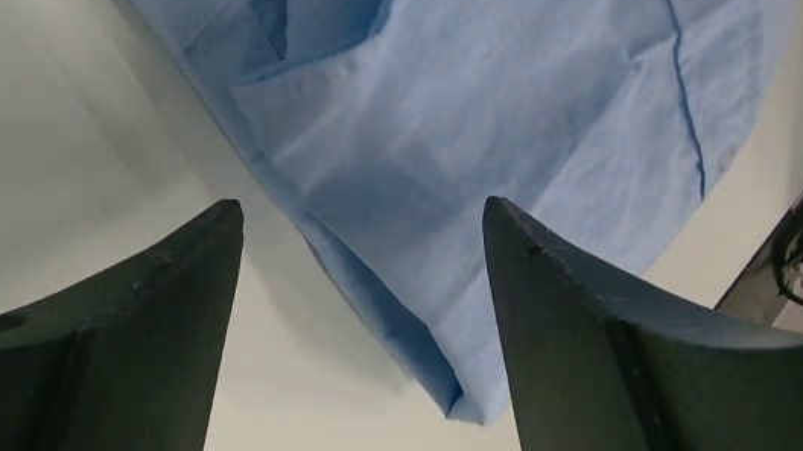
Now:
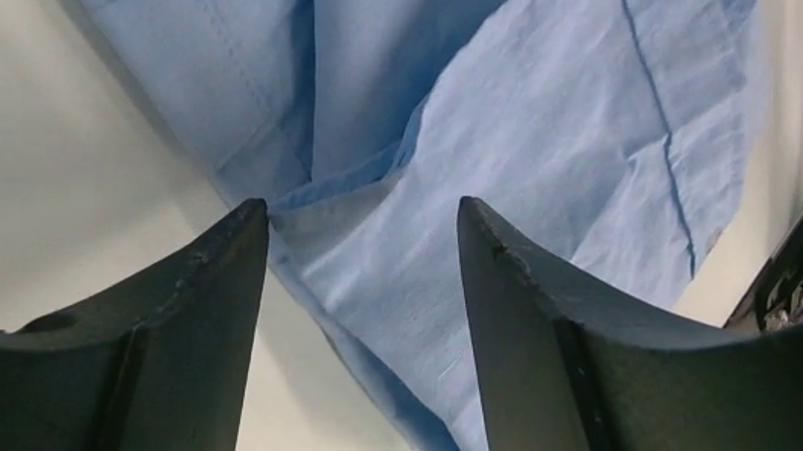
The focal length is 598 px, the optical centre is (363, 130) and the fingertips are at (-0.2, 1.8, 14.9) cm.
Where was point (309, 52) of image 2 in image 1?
out of view
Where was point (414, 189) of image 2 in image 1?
[396, 73]
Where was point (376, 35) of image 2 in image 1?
out of view
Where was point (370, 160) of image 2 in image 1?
[348, 39]
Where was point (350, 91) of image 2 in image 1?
out of view
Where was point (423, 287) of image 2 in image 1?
[408, 184]
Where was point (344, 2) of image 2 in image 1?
out of view
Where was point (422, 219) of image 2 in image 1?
[405, 110]
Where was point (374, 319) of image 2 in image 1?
[351, 214]
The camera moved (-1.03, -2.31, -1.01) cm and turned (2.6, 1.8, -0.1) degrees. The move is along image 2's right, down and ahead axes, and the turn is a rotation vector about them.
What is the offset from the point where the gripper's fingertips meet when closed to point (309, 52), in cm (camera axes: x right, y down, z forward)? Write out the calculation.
In image 1: out of view, so can't triangulate
Depth by eye: about 15.8 cm
Right of the camera = (x - centre x) * depth / focal length = (309 - 363) * 15.8 / 598 = -1.4 cm
Down from the camera = (y - centre y) * depth / focal length = (52 - 130) * 15.8 / 598 = -2.1 cm
From the fingertips = (right, down, depth) - fingertips = (-1.4, -2.1, 15.8) - (-0.2, 1.8, 14.9) = (-1.2, -3.9, 0.9) cm
Between the fingers? no
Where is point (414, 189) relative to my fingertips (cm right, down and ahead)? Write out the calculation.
In image 1: (396, 73)
Lens distortion: small
With the camera's turn undone = (396, 73) rotated by (-2.6, -1.8, 0.1) degrees = (377, 100)
Parallax in y = 100 - 189 = -89 px
Pixels from centre = 100 - 130 = -30 px
Depth = (focal length * move down - pixels from centre * move ahead) / parallax = (598 * (-2.31) - (-30) * (-1.01)) / (-89) = (-1381.38 - 30.3) / (-89) = -1411.68 / (-89) = 15.9 cm
Right of the camera = (x - centre x) * depth / focal length = (414 - 363) * 15.9 / 598 = 1.4 cm
Down from the camera = (y - centre y) * depth / focal length = (189 - 130) * 15.9 / 598 = 1.6 cm
From the fingertips = (right, down, depth) - fingertips = (1.4, 1.6, 15.9) - (-0.2, 1.8, 14.9) = (1.6, -0.2, 1.0) cm
Between the fingers? maybe
